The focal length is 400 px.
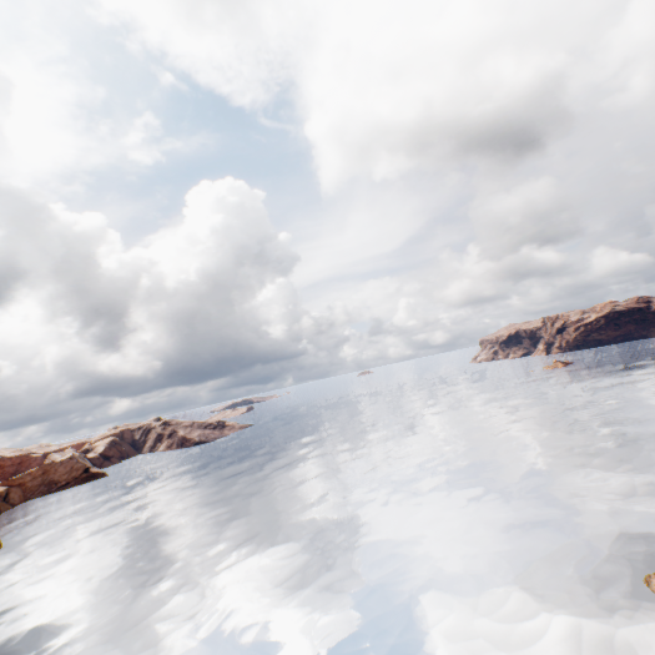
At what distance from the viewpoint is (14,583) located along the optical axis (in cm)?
4468

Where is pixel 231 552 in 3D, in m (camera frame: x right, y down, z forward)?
(-9.04, 21.39, 39.04)

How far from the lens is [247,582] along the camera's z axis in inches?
1279

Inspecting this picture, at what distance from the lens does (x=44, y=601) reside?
38.1m

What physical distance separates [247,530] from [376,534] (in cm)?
1564

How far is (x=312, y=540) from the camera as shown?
37228mm

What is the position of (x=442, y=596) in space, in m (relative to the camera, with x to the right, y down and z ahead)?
(7.05, 16.43, 24.69)

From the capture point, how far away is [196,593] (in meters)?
32.7

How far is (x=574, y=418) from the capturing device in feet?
187

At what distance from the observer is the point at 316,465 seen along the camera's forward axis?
65.0 meters

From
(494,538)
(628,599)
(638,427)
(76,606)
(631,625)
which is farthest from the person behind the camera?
(638,427)

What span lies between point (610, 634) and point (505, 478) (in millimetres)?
22574

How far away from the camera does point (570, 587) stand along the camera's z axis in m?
22.8

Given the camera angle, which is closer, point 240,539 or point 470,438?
point 240,539

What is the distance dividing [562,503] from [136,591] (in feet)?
120

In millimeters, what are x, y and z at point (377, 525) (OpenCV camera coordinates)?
(4653, 18202, 37088)

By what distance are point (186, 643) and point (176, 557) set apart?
629 inches

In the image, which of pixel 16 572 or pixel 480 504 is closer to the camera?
pixel 480 504

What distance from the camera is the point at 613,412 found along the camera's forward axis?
183 ft

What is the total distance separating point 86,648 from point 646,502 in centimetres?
4150

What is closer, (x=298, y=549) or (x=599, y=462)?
(x=298, y=549)

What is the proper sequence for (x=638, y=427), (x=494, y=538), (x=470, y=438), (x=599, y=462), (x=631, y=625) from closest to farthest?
(x=631, y=625) < (x=494, y=538) < (x=599, y=462) < (x=638, y=427) < (x=470, y=438)

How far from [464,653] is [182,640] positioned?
708 inches
